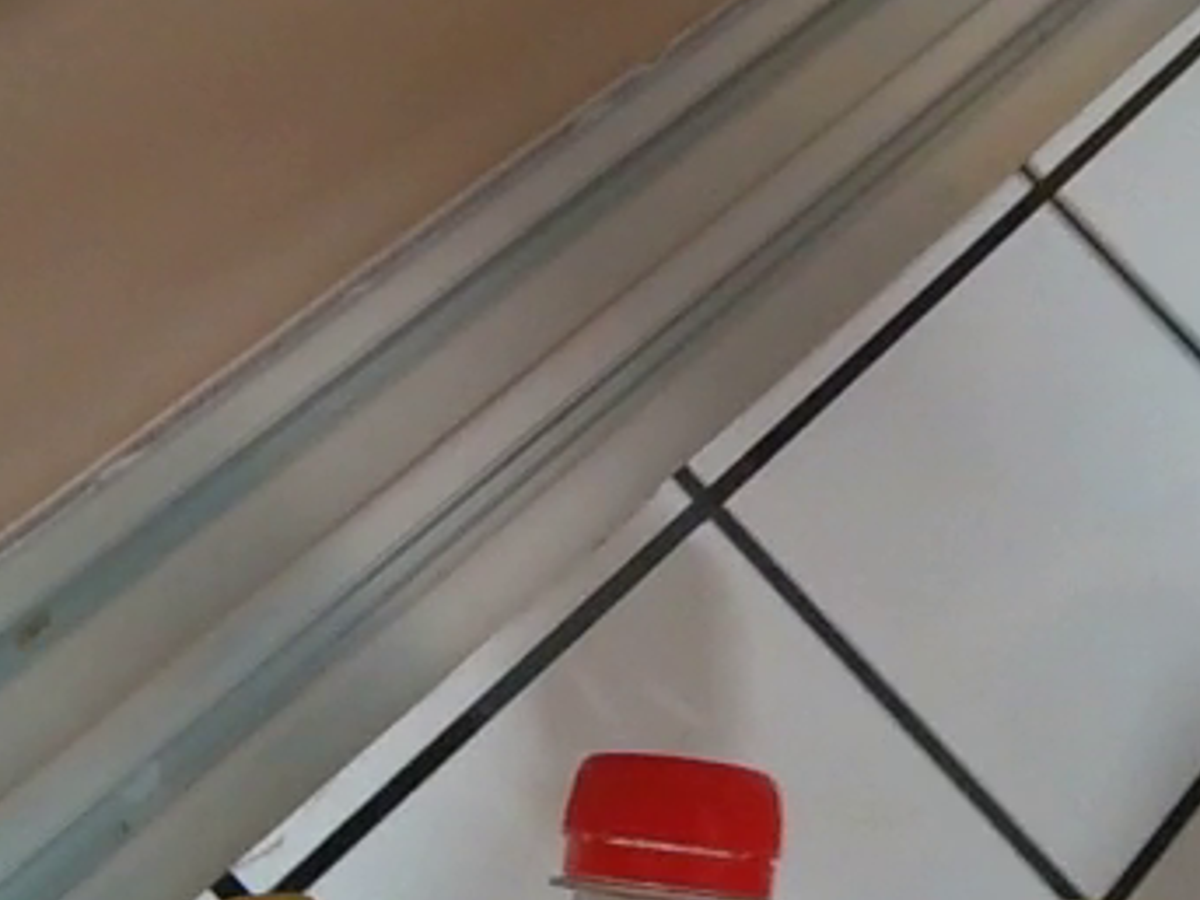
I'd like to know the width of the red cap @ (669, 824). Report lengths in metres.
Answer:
0.019 metres, roughly.
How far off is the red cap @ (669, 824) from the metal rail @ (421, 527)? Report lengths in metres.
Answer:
It's about 0.074 metres.
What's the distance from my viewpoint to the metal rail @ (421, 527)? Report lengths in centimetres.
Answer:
About 23.3 centimetres.
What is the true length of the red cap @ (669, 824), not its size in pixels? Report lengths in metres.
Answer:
Around 0.030 metres, longest side.
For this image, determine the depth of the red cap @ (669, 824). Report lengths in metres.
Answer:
About 0.183 metres.
